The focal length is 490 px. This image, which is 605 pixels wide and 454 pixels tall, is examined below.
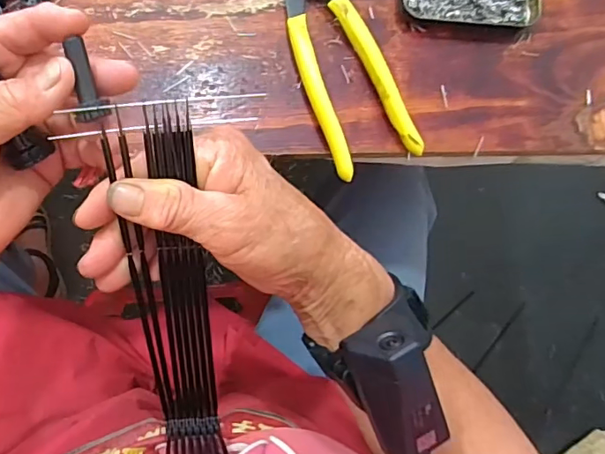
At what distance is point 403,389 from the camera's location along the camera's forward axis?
0.761 feet

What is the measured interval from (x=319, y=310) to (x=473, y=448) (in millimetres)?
109

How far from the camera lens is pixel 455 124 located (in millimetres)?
368

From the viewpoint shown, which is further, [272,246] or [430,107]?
[430,107]

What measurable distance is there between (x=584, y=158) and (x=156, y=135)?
0.35 m

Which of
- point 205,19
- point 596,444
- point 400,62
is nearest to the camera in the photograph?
point 205,19

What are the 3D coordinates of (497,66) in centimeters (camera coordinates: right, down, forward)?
(12.9, -11.2, 37.8)

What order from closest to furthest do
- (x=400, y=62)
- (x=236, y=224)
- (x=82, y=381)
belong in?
(x=236, y=224)
(x=400, y=62)
(x=82, y=381)

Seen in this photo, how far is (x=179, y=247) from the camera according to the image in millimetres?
261

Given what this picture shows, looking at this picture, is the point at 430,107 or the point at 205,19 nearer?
the point at 205,19

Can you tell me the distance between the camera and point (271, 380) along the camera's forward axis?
1.477 feet

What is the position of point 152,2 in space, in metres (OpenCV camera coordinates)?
(-0.104, -0.154, 0.320)

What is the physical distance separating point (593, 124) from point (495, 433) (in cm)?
22.4

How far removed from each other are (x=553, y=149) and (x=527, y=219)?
84.1cm

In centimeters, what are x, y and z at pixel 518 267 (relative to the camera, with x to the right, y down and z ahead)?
(43.0, 8.4, 115.8)

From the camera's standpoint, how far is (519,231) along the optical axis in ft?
3.84

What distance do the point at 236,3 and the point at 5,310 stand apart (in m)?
0.36

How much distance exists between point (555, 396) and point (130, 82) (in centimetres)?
114.2

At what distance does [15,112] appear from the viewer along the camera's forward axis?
0.641 feet

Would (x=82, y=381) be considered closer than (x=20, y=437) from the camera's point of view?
No

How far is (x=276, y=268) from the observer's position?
241 mm

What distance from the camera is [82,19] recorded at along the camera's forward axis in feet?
0.68

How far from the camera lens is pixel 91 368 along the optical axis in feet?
1.49
